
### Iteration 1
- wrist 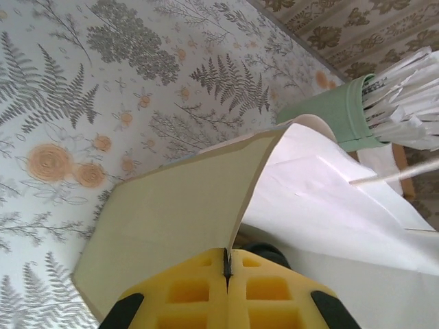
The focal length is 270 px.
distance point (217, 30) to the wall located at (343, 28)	282 millimetres.

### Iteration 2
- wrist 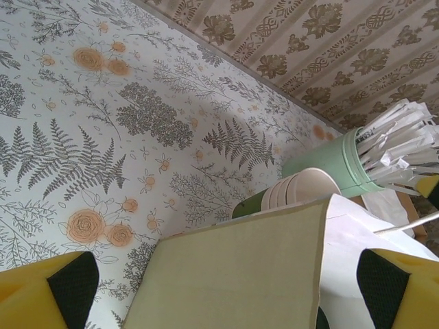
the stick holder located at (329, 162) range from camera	435 millimetres.
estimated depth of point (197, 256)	236 millimetres.

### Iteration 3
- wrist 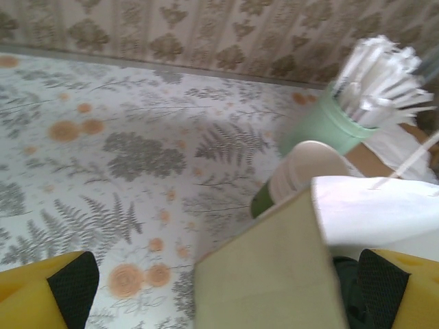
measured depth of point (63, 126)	406 millimetres.
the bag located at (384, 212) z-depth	235 millimetres.
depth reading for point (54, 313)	73 millimetres.
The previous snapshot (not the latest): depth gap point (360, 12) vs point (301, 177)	147 millimetres.
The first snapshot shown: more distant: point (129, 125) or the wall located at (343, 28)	The wall located at (343, 28).
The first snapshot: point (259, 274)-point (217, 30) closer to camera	Point (259, 274).
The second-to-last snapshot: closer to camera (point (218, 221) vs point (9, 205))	Point (9, 205).
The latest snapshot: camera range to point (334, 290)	129 millimetres.
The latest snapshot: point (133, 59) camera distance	544 millimetres.
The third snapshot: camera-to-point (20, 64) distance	434 millimetres.
